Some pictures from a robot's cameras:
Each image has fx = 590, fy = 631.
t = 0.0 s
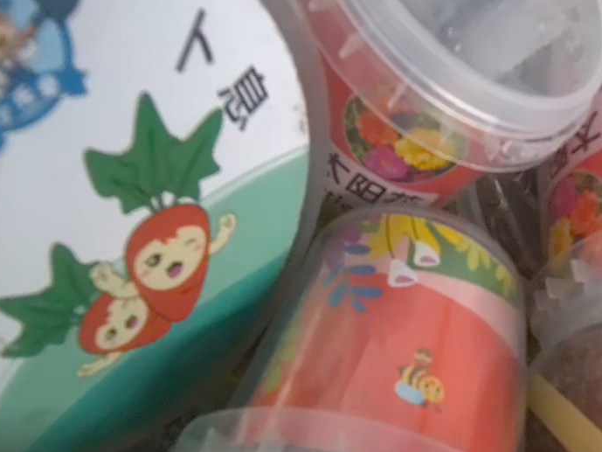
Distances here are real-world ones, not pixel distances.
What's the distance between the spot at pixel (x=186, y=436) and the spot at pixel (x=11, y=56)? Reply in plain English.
Straight-line distance, the spot at pixel (x=186, y=436) to the spot at pixel (x=11, y=56): 5.4 cm.
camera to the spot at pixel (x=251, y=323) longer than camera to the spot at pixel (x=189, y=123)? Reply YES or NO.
YES.
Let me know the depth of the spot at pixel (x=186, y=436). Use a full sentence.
The distance from the camera to the spot at pixel (x=186, y=436) is 9.7 cm.
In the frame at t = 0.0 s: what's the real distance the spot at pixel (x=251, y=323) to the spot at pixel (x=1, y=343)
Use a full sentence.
The direct distance between the spot at pixel (x=251, y=323) and the spot at pixel (x=1, y=343) works out to 4.3 cm.
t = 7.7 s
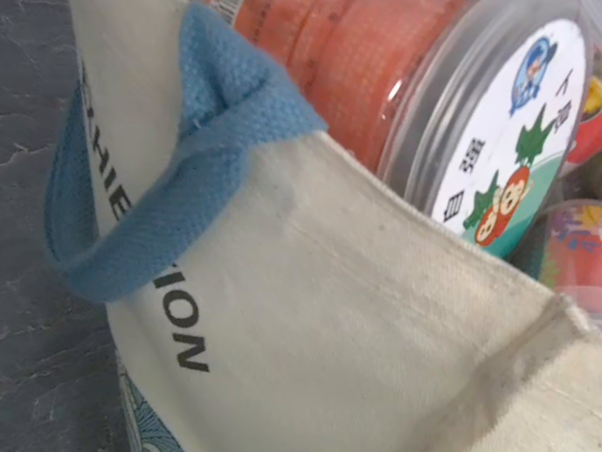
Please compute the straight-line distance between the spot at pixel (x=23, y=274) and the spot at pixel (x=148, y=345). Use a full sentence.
The distance from the spot at pixel (x=23, y=274) to the spot at pixel (x=148, y=345) is 15.6 cm.
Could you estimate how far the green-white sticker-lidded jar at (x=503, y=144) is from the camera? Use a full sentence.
The green-white sticker-lidded jar at (x=503, y=144) is at a depth of 14.7 cm.
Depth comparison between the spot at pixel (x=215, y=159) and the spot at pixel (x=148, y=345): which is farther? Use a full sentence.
Of the spot at pixel (x=215, y=159) and the spot at pixel (x=148, y=345), the one sitting further away is the spot at pixel (x=148, y=345).
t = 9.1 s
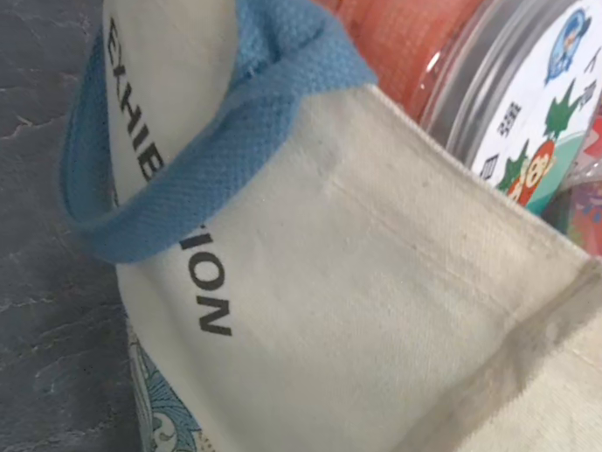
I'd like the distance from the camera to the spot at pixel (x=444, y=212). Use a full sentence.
Along the camera's viewing axis, the spot at pixel (x=444, y=212) is 13.1 cm out.
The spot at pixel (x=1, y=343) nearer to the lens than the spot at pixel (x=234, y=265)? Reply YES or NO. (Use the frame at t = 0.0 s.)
YES.
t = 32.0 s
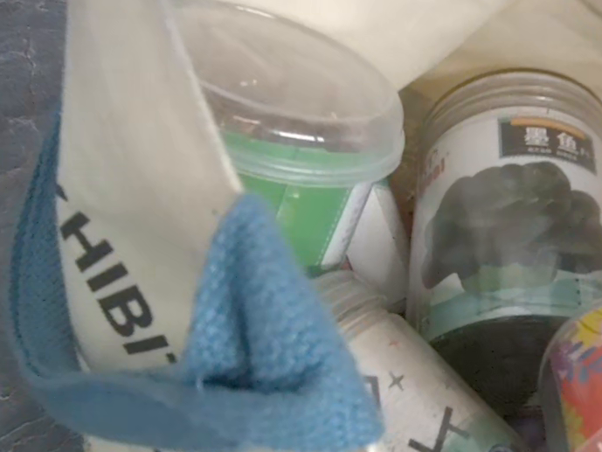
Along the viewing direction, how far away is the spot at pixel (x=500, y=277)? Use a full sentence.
The distance from the camera to the spot at pixel (x=500, y=277) is 17.4 cm.
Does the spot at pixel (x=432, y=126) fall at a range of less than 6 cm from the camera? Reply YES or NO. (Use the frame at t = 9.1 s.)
NO.
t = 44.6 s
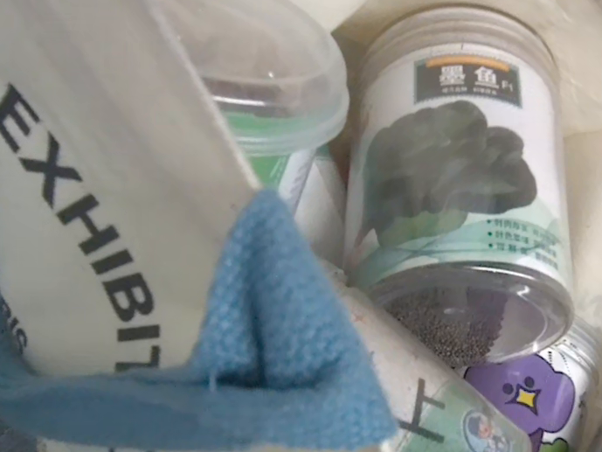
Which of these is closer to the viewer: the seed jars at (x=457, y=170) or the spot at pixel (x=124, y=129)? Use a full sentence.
When the seed jars at (x=457, y=170) and the spot at pixel (x=124, y=129) are compared by distance to the camera, the closer is the spot at pixel (x=124, y=129).
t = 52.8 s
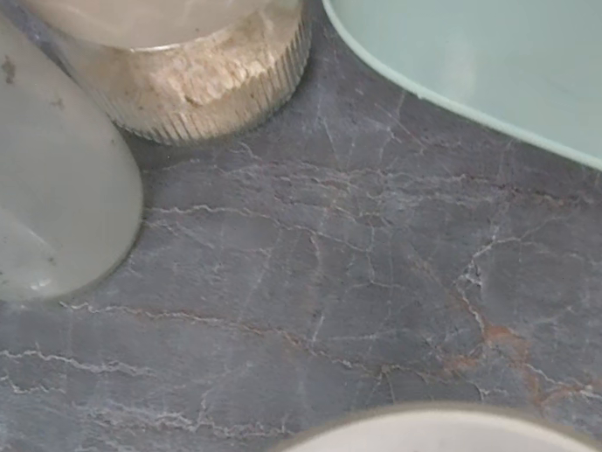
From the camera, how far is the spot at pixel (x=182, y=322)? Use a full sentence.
Judging by eye, the spot at pixel (x=182, y=322) is 20.2 cm from the camera.
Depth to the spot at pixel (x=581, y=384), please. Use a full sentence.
Judging by eye, the spot at pixel (x=581, y=384) is 17.9 cm from the camera.
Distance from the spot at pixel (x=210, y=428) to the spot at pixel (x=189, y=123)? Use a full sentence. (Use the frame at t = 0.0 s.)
The estimated distance from the spot at pixel (x=210, y=428) to the spot at pixel (x=189, y=123) is 4.3 cm.
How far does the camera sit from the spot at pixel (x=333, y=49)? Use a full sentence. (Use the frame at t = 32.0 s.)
Relative to the camera, the spot at pixel (x=333, y=49) sits at a depth of 18.3 cm.
